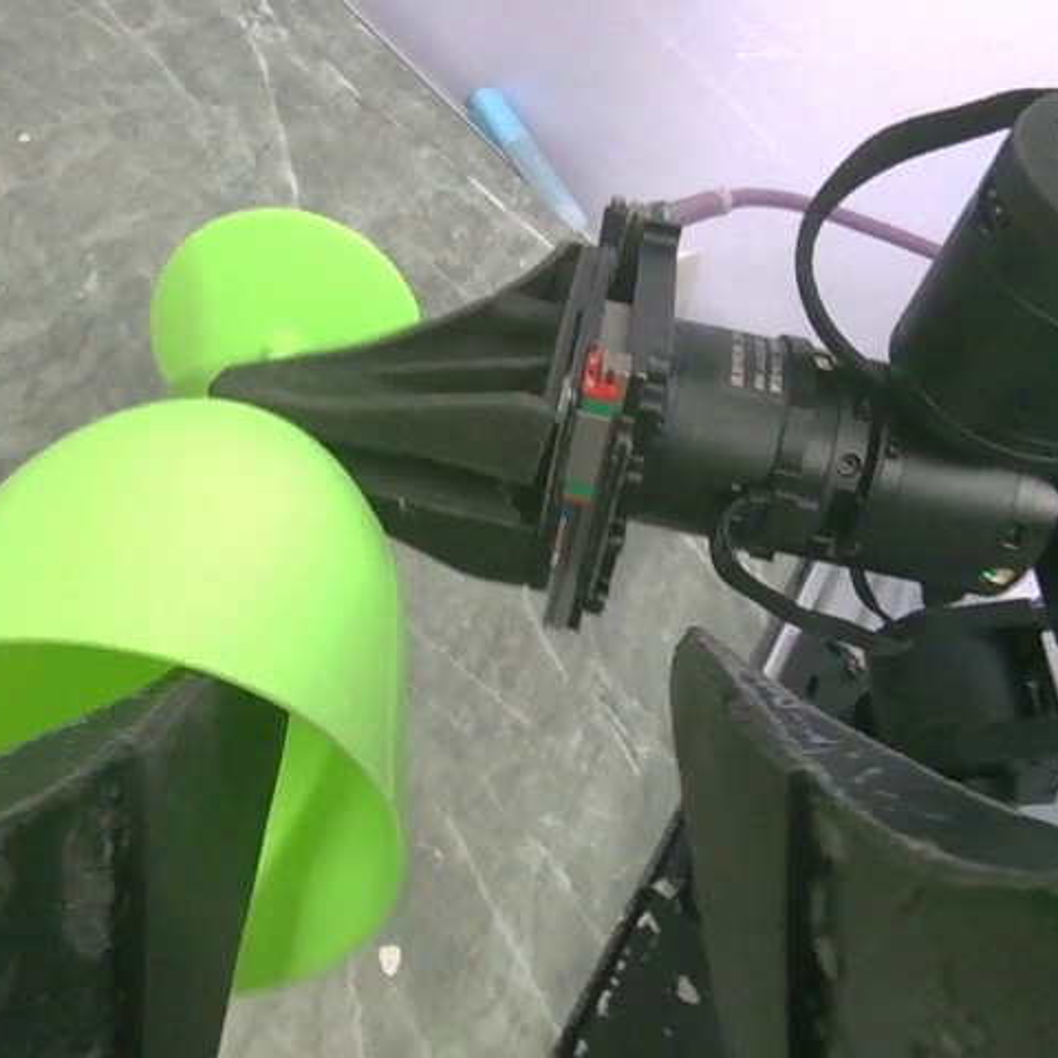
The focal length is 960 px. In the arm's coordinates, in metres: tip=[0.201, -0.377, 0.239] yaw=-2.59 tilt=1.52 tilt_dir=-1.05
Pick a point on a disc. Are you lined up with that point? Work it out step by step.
Disc: pixel (276, 285)
Spot straight below the gripper: (162, 935)
Gap right in the picture ~ -0.036 m (as if seen from straight overhead; perspective puts the point's pixel right of the landing spot)
Gap up in the picture ~ 0.119 m
Picture right, in the arm's axes = (cos(yaw), sin(yaw)) = (cos(-2.59), sin(-2.59)) = (-0.852, -0.524)
Picture up, in the arm's axes = (-sin(yaw), cos(yaw)) = (0.524, -0.852)
Move = gap right * picture right + gap up * picture up = -0.036 * (-0.852, -0.524) + 0.119 * (0.524, -0.852) = (0.093, -0.083) m
Goal = tip + move = (0.201, -0.377) + (0.093, -0.083) = (0.294, -0.460) m
Length of the move = sqrt(0.093**2 + (-0.083)**2) = 0.125 m
Lined up (within 0.02 m)? 0.125 >= 0.02, so no
